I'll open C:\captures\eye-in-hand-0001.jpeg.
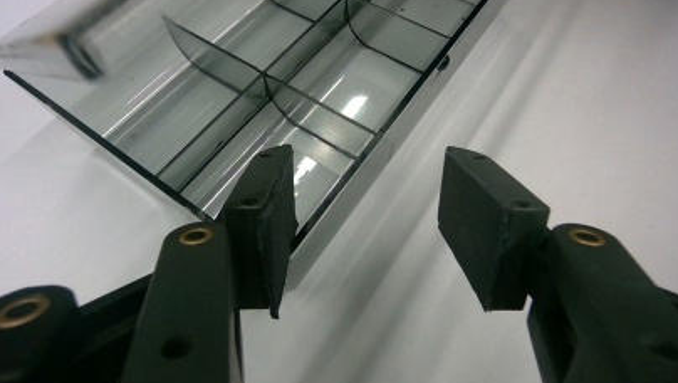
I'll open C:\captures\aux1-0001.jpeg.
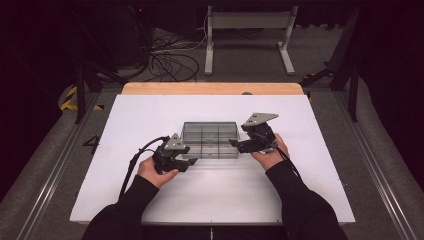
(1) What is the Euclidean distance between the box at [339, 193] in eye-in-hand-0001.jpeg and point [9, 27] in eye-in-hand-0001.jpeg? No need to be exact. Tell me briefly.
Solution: Estimated: 227 mm.
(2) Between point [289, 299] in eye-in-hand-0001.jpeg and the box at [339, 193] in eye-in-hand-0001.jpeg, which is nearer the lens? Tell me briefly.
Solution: It looks like the box at [339, 193] in eye-in-hand-0001.jpeg is nearer.
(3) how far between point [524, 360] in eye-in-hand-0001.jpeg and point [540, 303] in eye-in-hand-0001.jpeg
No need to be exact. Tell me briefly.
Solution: Around 66 mm, point to point.
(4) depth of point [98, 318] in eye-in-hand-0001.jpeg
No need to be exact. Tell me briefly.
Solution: Its depth is about 61 mm.
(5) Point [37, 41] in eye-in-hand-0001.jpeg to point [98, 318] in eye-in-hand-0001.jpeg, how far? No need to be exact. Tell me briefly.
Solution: About 211 mm, straight-line.
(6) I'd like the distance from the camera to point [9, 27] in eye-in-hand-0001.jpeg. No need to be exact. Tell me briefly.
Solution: It's roughly 203 mm from the lens.
